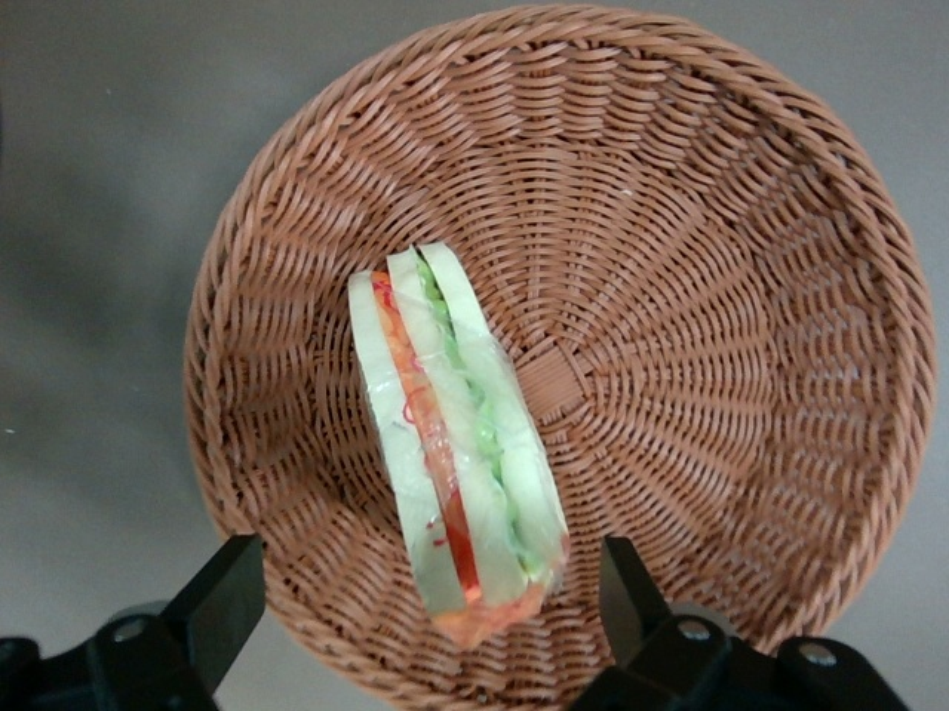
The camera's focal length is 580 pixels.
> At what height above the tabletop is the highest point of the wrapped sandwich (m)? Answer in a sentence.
Its top is 0.126 m up.
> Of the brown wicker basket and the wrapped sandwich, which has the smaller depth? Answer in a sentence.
It looks like the wrapped sandwich is nearer.
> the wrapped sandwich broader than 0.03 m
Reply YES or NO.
YES
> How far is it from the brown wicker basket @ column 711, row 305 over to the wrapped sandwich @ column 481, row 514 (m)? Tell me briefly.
roughly 0.153 m
